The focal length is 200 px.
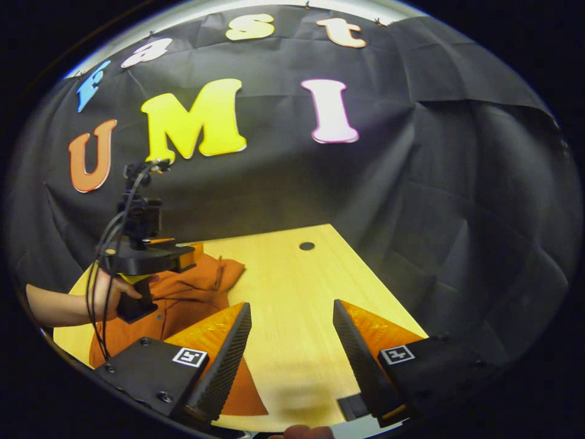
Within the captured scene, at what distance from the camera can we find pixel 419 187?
70.0 centimetres

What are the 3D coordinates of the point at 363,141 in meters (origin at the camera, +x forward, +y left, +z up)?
(0.659, -0.272, 0.342)

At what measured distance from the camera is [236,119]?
20.98 inches

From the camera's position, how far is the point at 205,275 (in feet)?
1.682

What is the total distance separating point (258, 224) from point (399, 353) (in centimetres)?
71.6

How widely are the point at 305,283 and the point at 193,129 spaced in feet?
2.072

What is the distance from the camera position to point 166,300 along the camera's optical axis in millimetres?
397

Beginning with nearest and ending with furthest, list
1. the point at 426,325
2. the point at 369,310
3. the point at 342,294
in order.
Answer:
the point at 369,310 → the point at 342,294 → the point at 426,325

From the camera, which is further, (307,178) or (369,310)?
(307,178)

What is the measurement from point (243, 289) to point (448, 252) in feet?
2.515

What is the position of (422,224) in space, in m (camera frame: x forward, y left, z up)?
(0.703, -0.557, -0.018)

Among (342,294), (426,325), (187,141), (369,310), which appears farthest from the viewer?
(426,325)

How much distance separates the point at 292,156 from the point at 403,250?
2.230ft

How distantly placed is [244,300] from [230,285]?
71 millimetres

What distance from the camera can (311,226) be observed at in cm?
81.4

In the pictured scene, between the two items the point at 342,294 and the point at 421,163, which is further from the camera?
the point at 421,163

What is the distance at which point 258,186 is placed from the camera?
0.656 meters

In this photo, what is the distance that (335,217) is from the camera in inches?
31.72

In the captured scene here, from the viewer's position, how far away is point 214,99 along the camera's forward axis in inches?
19.13

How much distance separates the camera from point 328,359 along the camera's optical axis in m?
0.265

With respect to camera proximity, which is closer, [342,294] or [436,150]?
[342,294]

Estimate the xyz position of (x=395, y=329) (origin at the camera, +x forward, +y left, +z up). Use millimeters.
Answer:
(89, -63, -76)

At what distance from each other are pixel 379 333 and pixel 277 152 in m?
0.623
